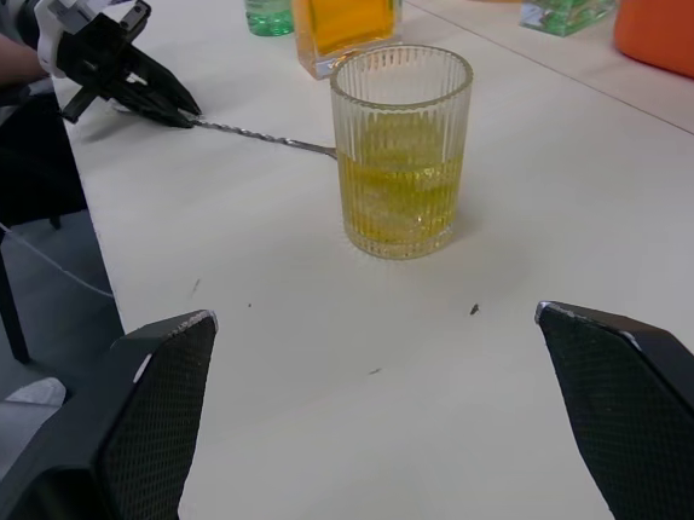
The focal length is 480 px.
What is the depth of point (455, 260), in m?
0.270
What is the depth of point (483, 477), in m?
0.186
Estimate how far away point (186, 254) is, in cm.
29.4
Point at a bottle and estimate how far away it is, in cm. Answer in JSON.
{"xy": [336, 29], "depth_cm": 42.5}
